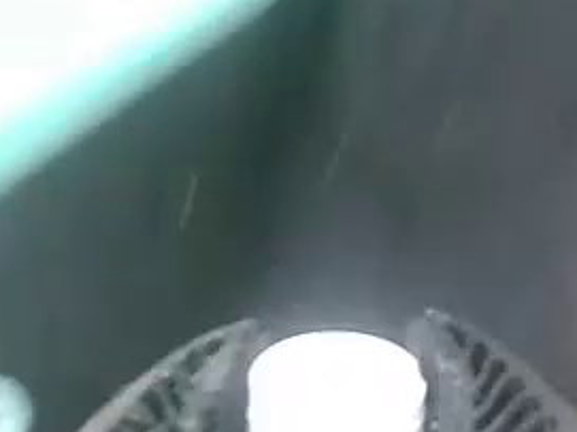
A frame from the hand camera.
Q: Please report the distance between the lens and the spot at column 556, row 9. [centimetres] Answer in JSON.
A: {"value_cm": 25.8}
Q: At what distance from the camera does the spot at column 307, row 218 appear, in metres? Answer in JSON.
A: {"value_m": 0.244}
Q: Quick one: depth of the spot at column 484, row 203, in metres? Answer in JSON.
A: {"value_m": 0.248}
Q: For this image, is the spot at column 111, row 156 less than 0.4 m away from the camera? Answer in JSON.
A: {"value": true}
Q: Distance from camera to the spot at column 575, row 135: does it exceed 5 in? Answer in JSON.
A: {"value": true}
